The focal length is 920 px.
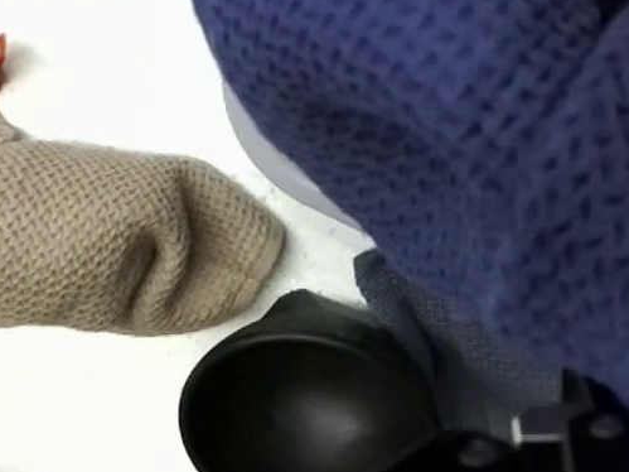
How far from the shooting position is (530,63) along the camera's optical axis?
12.6 cm

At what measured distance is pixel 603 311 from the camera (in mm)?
121

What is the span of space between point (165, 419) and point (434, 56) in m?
0.422

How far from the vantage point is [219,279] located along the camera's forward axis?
44.1 centimetres

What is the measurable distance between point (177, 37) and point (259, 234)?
3.63 inches

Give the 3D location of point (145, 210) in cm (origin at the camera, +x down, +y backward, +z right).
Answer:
(-1.0, -39.7, -6.9)

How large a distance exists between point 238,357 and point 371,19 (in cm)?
30.4

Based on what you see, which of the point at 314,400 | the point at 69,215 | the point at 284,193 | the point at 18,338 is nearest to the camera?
the point at 69,215

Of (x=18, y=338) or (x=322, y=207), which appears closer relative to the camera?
(x=322, y=207)

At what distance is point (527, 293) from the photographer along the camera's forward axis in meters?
0.126

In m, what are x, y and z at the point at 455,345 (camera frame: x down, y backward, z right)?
(0.051, -0.421, 0.066)

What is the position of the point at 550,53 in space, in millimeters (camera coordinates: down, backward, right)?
(-25, -126, 33)

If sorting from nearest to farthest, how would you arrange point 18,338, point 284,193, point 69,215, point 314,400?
point 69,215 < point 284,193 < point 314,400 < point 18,338

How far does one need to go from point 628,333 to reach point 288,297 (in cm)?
34.1

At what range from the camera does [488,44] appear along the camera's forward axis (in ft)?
0.417

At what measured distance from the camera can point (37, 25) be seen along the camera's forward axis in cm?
41.8

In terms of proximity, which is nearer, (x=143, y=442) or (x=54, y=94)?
(x=54, y=94)

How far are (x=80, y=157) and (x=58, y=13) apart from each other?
6.1cm

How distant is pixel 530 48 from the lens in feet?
0.415

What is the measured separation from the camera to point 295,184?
40.9 centimetres

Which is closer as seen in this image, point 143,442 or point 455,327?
point 455,327

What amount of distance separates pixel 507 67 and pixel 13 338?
0.437 meters

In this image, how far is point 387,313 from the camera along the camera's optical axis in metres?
0.425
